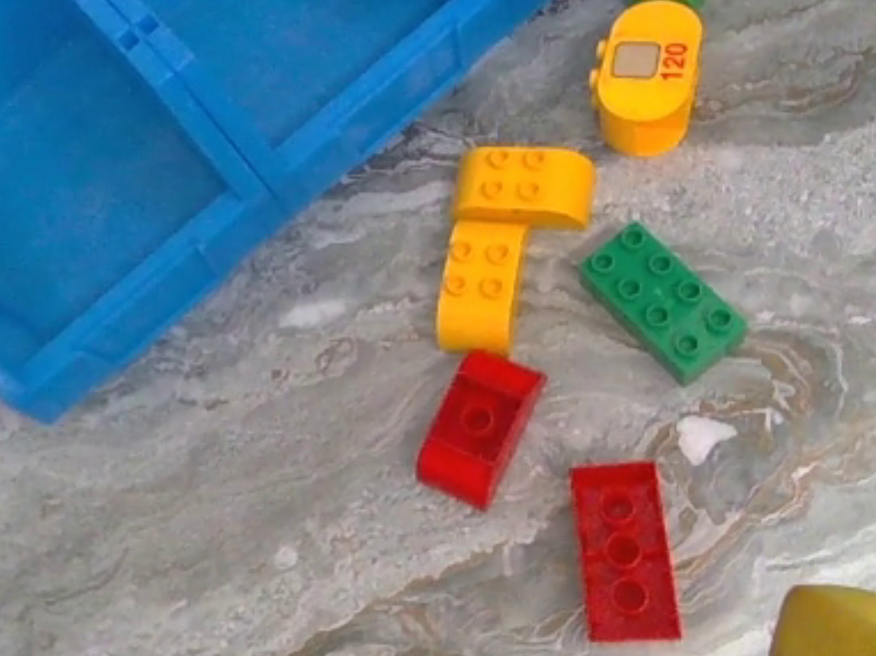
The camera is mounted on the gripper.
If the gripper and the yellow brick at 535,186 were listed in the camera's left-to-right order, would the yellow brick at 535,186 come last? yes
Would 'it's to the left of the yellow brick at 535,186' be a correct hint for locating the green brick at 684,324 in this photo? no
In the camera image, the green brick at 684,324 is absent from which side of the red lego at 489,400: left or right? left
